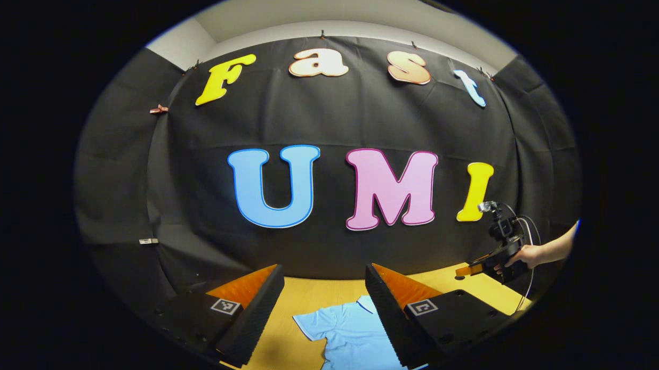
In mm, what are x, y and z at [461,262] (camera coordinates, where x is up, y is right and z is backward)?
(-473, 726, -638)

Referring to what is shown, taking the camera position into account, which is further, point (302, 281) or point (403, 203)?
point (302, 281)

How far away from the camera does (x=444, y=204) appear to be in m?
0.590

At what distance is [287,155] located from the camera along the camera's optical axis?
0.558 metres

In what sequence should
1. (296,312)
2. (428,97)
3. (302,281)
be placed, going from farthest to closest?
(302,281), (428,97), (296,312)

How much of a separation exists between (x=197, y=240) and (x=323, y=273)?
24.83 inches

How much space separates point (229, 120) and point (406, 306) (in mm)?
742

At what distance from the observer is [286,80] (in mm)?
550

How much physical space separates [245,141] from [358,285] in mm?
808

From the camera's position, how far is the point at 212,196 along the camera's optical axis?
0.584 meters

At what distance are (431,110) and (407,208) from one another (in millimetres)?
481

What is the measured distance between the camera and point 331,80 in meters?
0.561

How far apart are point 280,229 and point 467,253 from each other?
957mm

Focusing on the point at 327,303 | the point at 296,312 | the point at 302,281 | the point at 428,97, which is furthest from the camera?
the point at 302,281

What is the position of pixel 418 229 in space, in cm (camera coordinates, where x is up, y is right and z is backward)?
(-19.8, 35.0, -59.5)

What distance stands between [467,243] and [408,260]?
14.56 inches

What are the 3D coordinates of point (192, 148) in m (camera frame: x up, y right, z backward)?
(0.184, -0.590, -0.551)

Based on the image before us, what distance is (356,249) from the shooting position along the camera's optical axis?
60.6cm

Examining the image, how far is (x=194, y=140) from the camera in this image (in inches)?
21.52

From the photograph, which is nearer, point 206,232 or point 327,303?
point 327,303

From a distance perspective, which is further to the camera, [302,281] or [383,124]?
[302,281]

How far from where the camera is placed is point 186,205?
589 mm

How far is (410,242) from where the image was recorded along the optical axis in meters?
0.606
